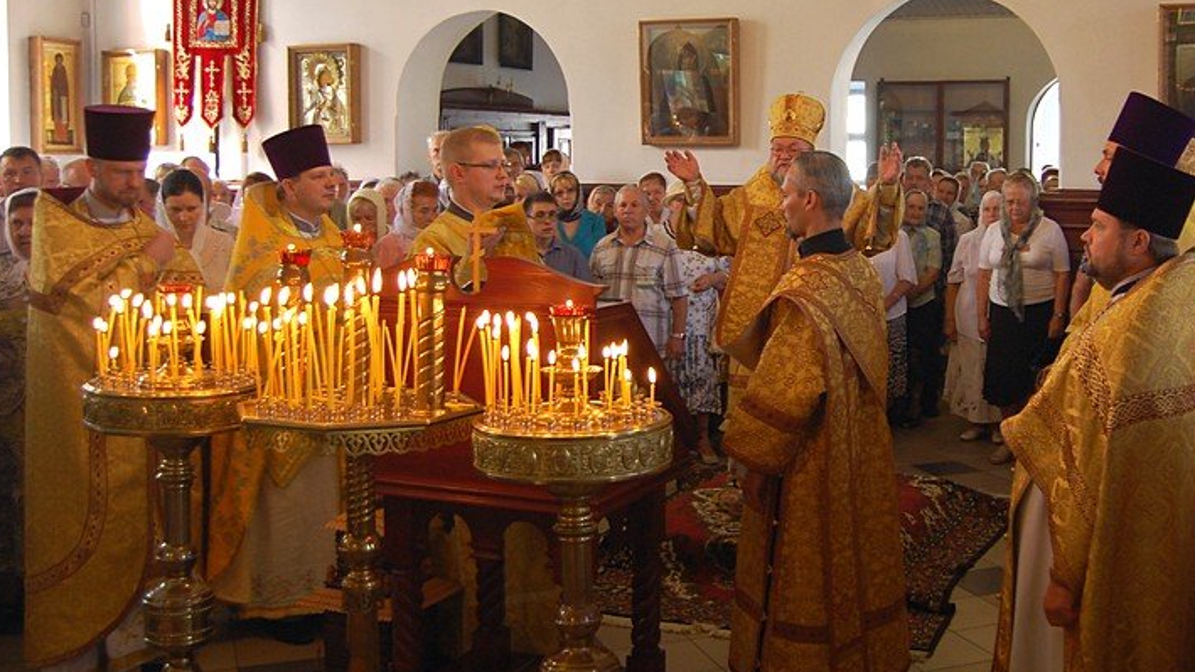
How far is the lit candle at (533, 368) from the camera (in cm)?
267.5
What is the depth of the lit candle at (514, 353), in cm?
268.9
